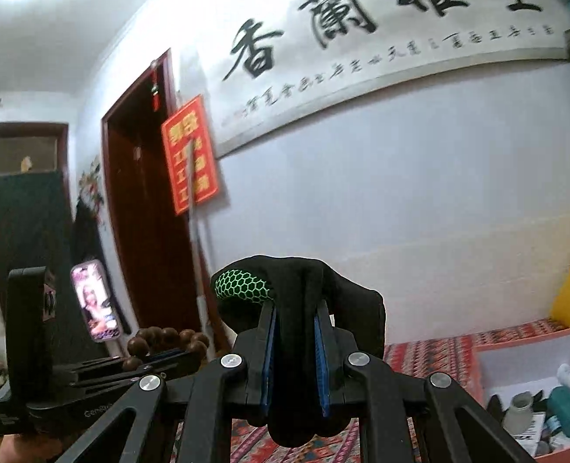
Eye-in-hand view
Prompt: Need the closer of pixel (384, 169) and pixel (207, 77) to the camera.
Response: pixel (384, 169)

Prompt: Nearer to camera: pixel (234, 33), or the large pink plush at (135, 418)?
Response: No large pink plush in this image

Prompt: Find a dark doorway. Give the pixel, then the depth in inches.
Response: (143, 215), 70.4 in

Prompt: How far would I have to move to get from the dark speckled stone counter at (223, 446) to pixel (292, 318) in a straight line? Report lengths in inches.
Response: Not in this picture

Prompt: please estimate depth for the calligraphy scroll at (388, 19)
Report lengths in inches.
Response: 28.2

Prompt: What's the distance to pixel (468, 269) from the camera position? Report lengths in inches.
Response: 27.8

